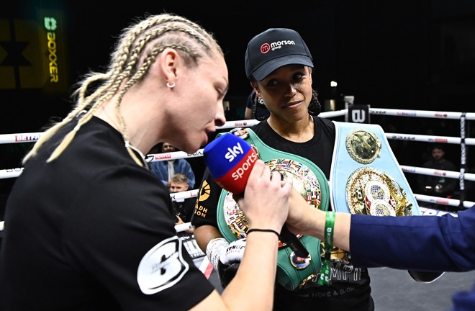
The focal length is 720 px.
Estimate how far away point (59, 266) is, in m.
1.25
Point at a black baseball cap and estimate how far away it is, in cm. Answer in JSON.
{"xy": [275, 52], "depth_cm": 188.6}
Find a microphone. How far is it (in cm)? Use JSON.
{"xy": [237, 172], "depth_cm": 145.9}
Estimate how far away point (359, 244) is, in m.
1.63
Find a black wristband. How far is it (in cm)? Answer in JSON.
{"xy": [263, 230], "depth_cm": 139.2}
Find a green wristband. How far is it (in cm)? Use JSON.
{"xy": [327, 248], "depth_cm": 168.5}
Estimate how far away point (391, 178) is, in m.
1.89
